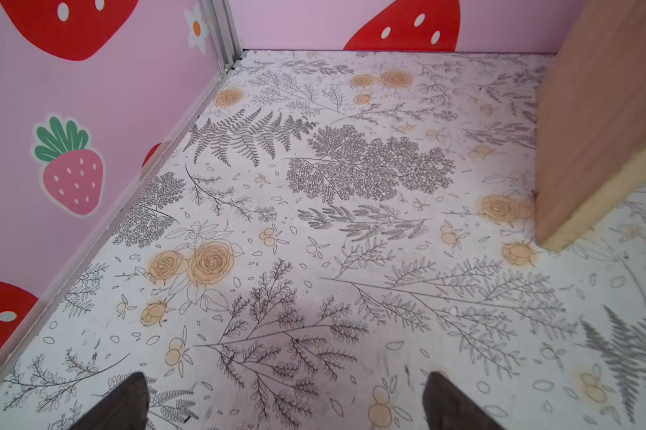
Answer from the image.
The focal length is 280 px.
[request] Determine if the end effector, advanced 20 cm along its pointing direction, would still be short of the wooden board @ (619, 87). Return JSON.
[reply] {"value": false}
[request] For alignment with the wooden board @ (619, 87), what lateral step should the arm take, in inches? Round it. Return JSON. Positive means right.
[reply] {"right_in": 8}
